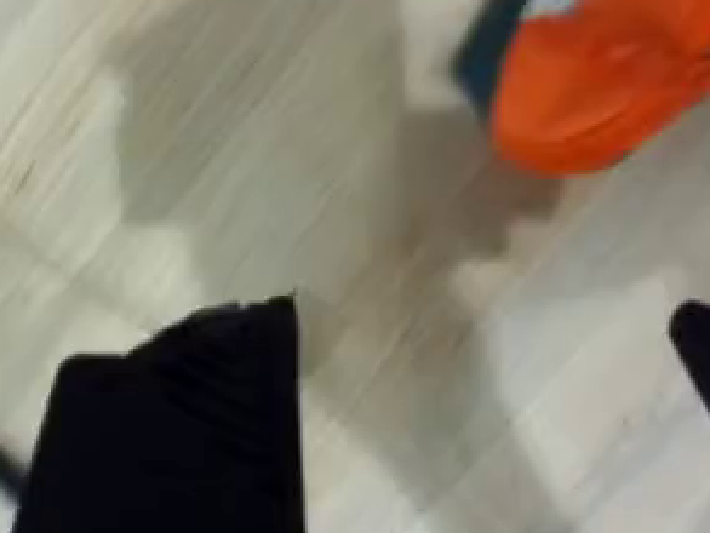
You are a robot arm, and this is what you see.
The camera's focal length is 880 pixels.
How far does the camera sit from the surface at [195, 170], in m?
0.360
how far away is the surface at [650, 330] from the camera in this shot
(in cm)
41.2
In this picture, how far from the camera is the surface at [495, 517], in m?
0.427
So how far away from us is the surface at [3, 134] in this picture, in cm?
34.4
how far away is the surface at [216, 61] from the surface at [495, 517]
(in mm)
247
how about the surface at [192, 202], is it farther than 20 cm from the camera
Yep.
